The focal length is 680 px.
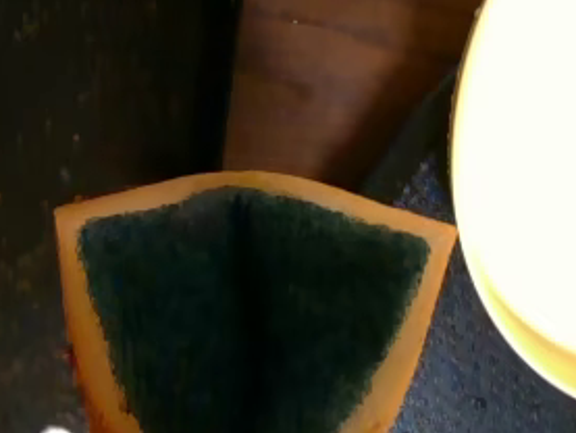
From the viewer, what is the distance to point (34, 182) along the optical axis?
0.20 meters

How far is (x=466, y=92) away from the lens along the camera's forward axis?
7.54 inches

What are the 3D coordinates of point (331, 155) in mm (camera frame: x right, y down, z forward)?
(13, -19, 217)

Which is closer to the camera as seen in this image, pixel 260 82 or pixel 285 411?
pixel 285 411

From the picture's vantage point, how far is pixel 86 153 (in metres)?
0.20

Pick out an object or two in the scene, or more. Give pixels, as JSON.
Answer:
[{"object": "orange sponge", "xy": [242, 344]}]

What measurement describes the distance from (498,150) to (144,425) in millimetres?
151

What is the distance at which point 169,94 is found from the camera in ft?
0.67

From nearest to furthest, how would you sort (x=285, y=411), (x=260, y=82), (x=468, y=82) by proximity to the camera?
1. (x=285, y=411)
2. (x=468, y=82)
3. (x=260, y=82)

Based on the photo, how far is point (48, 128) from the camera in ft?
0.66

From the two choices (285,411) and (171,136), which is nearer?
(285,411)

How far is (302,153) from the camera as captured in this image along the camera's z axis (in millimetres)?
216

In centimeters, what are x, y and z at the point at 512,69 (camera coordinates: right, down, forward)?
(6.3, -4.1, 20.0)

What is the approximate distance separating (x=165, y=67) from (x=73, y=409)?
0.11 m

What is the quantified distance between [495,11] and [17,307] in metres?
0.16

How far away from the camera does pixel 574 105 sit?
8.24 inches

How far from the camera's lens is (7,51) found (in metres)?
0.20
